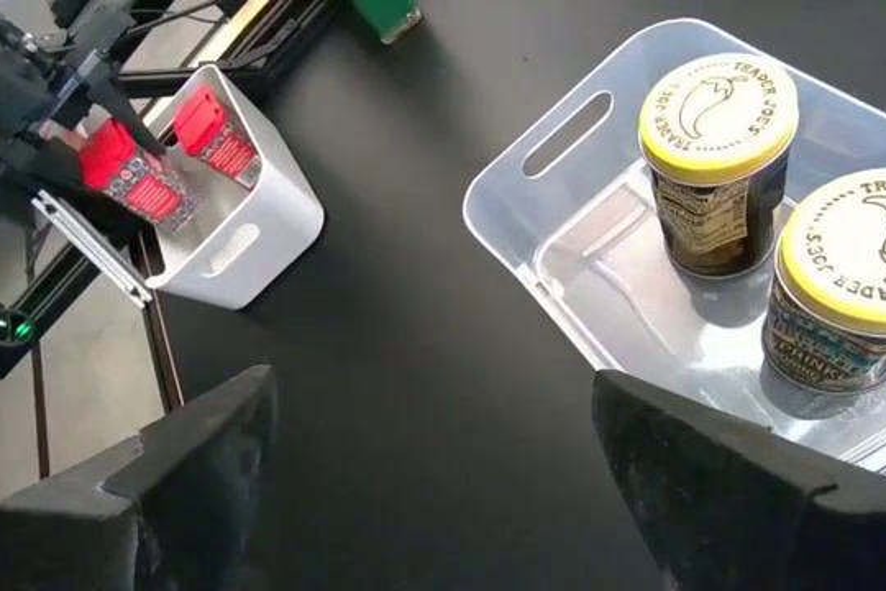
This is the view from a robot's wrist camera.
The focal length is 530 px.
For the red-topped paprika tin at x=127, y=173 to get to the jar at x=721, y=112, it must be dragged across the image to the right.
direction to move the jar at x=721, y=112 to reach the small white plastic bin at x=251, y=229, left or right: left
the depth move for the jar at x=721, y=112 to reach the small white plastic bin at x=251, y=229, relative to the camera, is farther
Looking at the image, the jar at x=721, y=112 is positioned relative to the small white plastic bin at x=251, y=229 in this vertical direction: up.
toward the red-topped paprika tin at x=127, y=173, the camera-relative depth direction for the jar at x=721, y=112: farther
